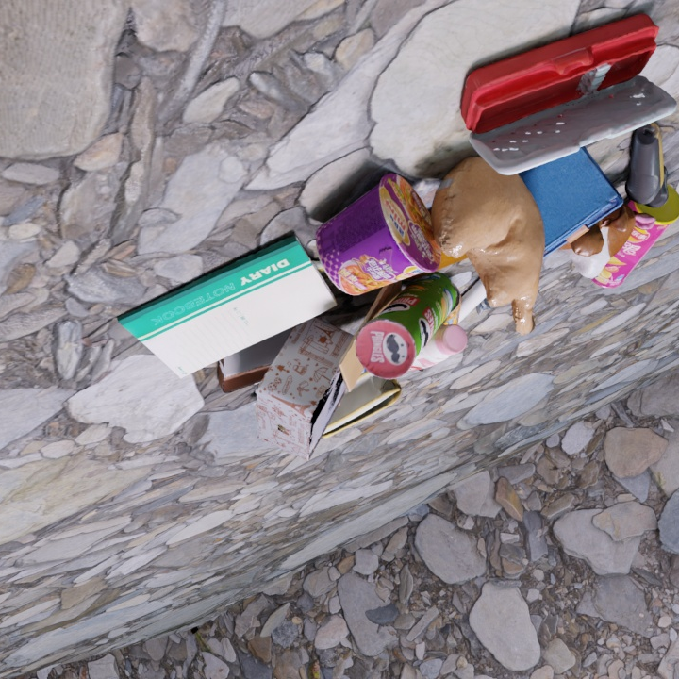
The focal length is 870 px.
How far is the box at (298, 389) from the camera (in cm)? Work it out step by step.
Edge pixels: (339, 328), (269, 444)
True size across the view ≈ 17.7 cm
Size in pixels = sqrt((339 - 269)^2 + (444 - 328)^2) = 135 px
Distance from the camera = focal length * true size / size in pixels = 870 * 17.7 / 135 = 114.1 cm
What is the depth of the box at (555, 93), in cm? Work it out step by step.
Edge pixels: (461, 114), (655, 47)
True size across the view ≈ 19.6 cm
Size in pixels = sqrt((655 - 461)^2 + (114 - 47)^2) = 205 px
Distance from the camera = focal length * true size / size in pixels = 870 * 19.6 / 205 = 83.2 cm
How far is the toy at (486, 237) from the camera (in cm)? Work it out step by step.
Edge pixels: (466, 159), (526, 334)
True size across the view ≈ 20.7 cm
Size in pixels = sqrt((526 - 466)^2 + (334 - 159)^2) = 185 px
Distance from the camera = focal length * true size / size in pixels = 870 * 20.7 / 185 = 97.3 cm
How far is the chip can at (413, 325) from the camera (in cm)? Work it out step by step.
Edge pixels: (450, 278), (364, 370)
True size across the view ≈ 15.5 cm
Size in pixels = sqrt((450 - 364)^2 + (370 - 278)^2) = 126 px
Distance from the camera = focal length * true size / size in pixels = 870 * 15.5 / 126 = 107.0 cm
